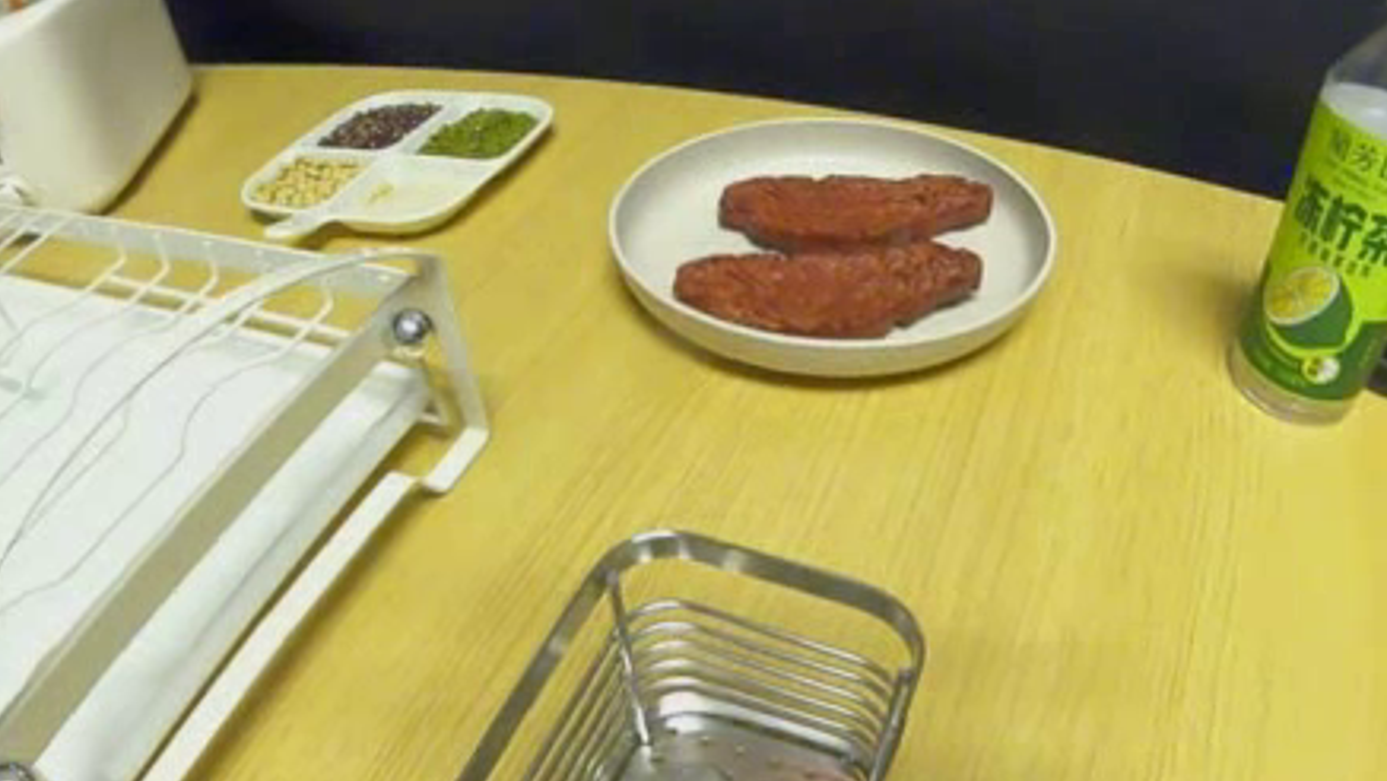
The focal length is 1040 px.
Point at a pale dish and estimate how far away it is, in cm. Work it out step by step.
Position in the image: (668, 230)
Endpoints: (614, 249), (1055, 249)
Apparent span = 1055 - 614 = 441 px
Physical span ~ 20.3 cm
Distance from the camera = focal length * physical span / apparent span = 1040 * 20.3 / 441 = 47.9 cm
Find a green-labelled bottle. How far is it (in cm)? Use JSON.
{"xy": [1356, 211], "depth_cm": 32.7}
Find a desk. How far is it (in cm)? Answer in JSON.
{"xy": [1242, 684], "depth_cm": 31.4}
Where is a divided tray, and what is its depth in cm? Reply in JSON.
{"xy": [398, 157], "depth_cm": 53.8}
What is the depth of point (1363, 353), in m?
0.370
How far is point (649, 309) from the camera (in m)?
0.426
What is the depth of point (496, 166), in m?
0.522
